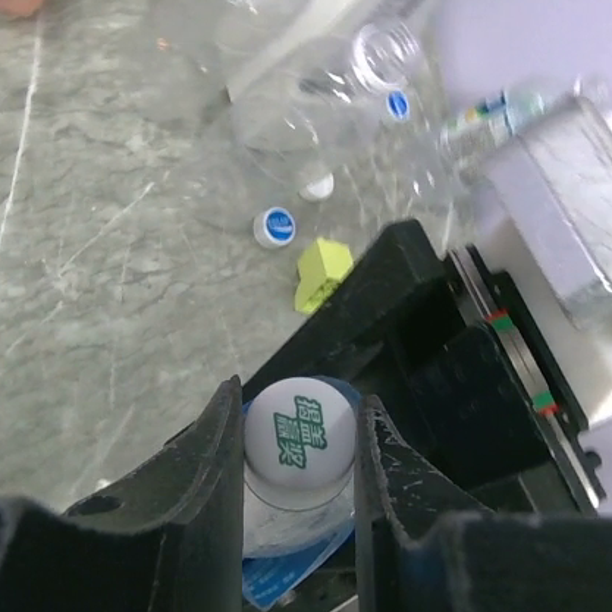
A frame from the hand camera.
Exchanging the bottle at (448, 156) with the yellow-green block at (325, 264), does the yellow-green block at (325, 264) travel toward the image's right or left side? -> right
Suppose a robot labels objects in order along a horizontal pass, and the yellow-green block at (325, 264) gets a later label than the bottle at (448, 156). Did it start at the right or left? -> right
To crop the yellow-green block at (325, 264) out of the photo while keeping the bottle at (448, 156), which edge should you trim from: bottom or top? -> bottom
